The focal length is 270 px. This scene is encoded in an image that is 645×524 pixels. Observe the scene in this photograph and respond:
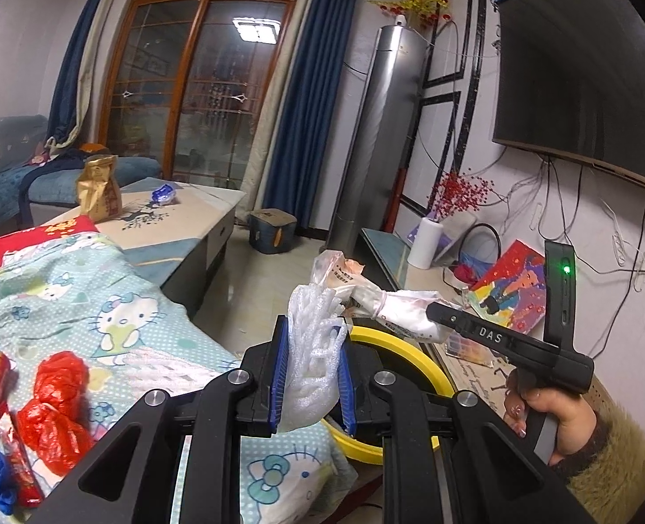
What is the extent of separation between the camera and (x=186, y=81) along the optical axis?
1.767m

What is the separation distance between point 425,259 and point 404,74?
129.9 centimetres

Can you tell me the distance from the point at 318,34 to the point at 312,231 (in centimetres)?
158.1

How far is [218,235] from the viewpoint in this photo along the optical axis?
1.203 meters

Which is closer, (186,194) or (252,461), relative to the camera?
(252,461)

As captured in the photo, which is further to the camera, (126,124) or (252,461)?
(126,124)

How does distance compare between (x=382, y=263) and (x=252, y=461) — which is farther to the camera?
(x=382, y=263)

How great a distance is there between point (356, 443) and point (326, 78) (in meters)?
2.065

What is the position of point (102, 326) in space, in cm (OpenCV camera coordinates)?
(-26.0, 7.9, 24.1)

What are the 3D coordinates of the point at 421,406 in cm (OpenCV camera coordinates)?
(2.8, 4.0, 6.6)

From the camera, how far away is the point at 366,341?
47.6 cm

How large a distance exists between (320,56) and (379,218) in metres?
1.280

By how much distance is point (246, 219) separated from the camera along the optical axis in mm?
2030

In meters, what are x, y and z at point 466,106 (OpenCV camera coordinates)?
(0.770, -0.817, 1.133)

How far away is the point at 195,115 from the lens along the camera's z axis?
77.17 inches

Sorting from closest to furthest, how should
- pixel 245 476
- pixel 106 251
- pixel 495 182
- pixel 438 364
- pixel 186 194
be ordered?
1. pixel 245 476
2. pixel 106 251
3. pixel 438 364
4. pixel 495 182
5. pixel 186 194

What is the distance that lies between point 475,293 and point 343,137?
1.587m

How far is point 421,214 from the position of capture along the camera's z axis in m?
1.583

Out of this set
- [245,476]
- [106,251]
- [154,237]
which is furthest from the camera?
[154,237]

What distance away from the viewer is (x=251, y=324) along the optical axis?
1.170 meters

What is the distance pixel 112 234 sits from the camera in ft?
2.366

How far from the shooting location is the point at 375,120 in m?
1.559

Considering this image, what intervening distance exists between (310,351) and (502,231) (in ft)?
3.408
